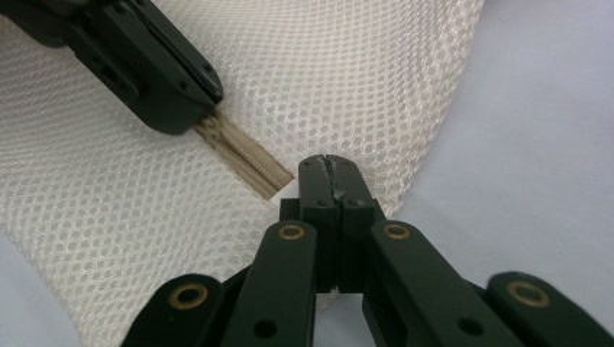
- Find the zipper. Give the pixel, then the depth in inches. If something is missing from the image, reply 'can't see it'.
- <242, 155>, 4.7 in
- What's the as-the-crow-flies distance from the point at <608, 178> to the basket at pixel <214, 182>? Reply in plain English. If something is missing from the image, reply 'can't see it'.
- can't see it
